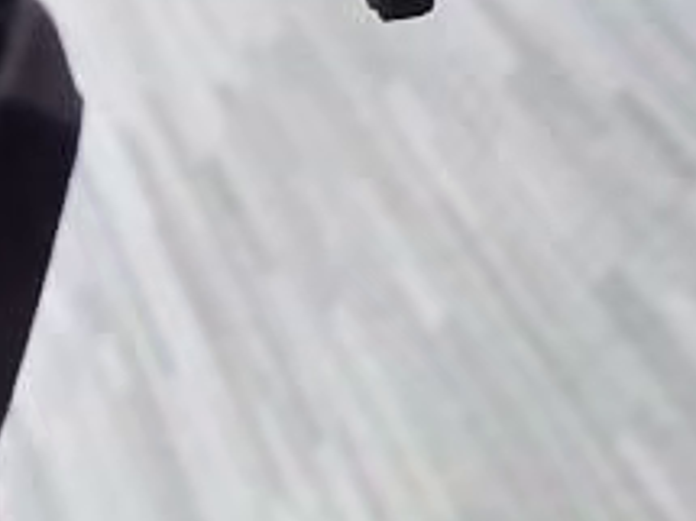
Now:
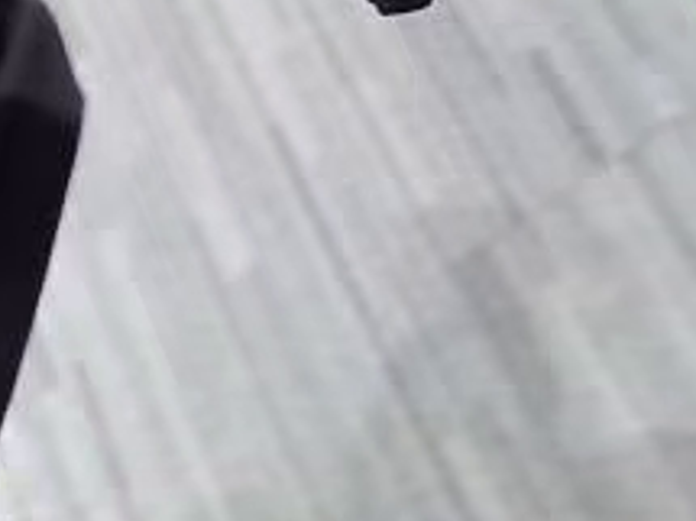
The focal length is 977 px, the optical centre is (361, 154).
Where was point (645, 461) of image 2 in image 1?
out of view
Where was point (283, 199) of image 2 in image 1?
[460, 254]
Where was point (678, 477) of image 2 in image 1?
out of view
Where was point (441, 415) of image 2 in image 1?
[612, 418]
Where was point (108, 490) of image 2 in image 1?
out of view
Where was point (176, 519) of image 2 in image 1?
out of view
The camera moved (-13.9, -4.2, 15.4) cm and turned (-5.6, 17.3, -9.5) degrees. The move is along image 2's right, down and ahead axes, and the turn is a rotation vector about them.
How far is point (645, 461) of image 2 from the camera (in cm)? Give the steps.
In image 1: out of view, so can't triangulate
Depth ≈ 65.1 cm
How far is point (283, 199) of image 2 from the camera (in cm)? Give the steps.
In image 1: (460, 254)
Lens distortion: small
Without the rotation = (460, 254) rotated by (5.6, -17.3, 9.5) degrees = (153, 149)
Shift in x = 153 - 283 = -130 px
Pixels from centre = 153 - 361 = -208 px
Depth = (focal length * move right - pixels from centre * move ahead) / shift = (977 * (-13.9) - (-208) * 15.4) / (-130) = (-13580.3 - (-3203.2)) / (-130) = -10377.1 / (-130) = 79.8 cm
